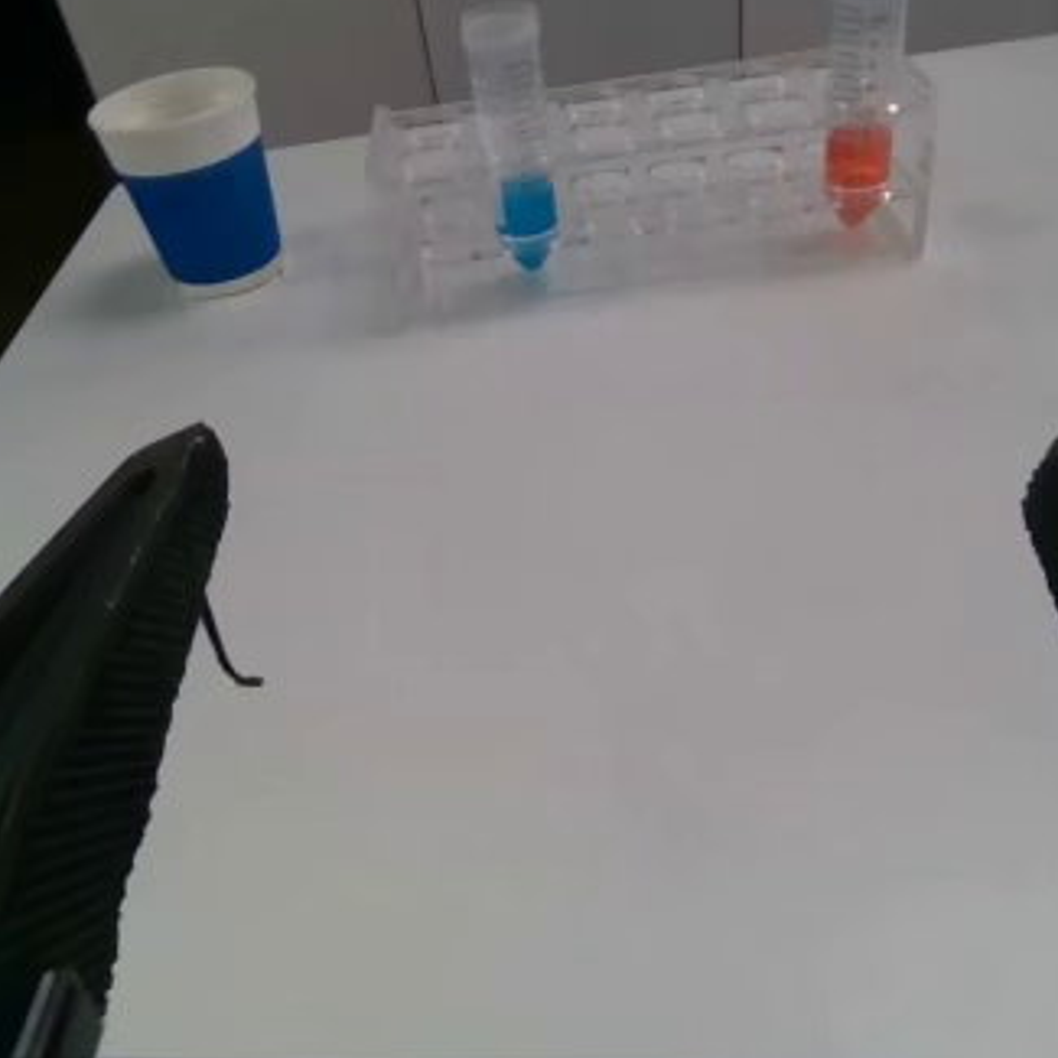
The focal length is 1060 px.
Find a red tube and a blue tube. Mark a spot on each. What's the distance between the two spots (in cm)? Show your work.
Red tube: at (867, 86), depth ≈ 43.1 cm
Blue tube: at (522, 144), depth ≈ 45.4 cm
Gap in the image plane ≈ 14.3 cm
Depth gap = 45.4 − 43.1 = 2.3 cm
Straight-line distance = √(gap in the image plane² + depth gap²) = √(14.3² + 2.3²) = 14.5 cm
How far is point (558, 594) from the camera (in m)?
0.341
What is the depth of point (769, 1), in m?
1.272
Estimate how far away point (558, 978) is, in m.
0.249
